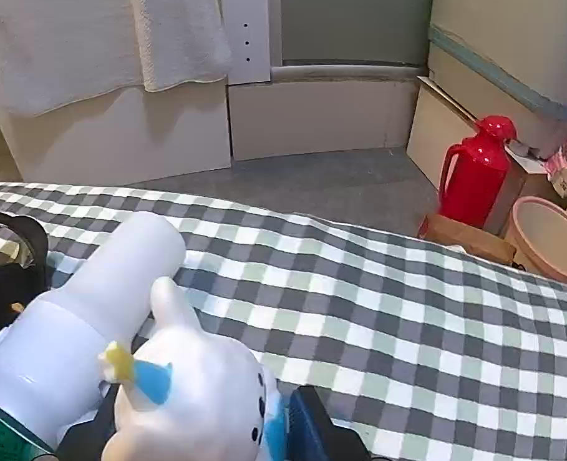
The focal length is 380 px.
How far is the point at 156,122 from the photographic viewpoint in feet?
3.164

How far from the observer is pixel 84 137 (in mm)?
917

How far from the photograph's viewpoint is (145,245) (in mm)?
139

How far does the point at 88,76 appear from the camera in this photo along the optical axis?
78.7 centimetres

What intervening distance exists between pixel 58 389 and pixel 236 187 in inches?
39.26

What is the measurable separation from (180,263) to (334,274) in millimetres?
65

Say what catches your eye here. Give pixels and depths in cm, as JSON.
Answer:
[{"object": "white bottle", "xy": [90, 323], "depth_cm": 10.4}]

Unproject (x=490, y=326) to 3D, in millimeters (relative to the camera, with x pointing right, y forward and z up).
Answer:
(94, 151, -38)

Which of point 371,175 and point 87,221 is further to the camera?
point 371,175

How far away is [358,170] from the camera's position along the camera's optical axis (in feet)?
3.765

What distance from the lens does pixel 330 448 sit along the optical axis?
81mm

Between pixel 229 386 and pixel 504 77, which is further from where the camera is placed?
pixel 504 77

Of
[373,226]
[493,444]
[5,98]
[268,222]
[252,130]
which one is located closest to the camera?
[493,444]

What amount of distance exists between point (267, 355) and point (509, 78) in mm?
875

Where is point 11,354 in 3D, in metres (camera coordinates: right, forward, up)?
(-0.077, 0.086, -0.033)

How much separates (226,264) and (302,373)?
0.060 metres

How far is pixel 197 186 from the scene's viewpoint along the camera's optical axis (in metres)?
1.066

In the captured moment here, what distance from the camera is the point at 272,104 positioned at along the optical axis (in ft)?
3.466
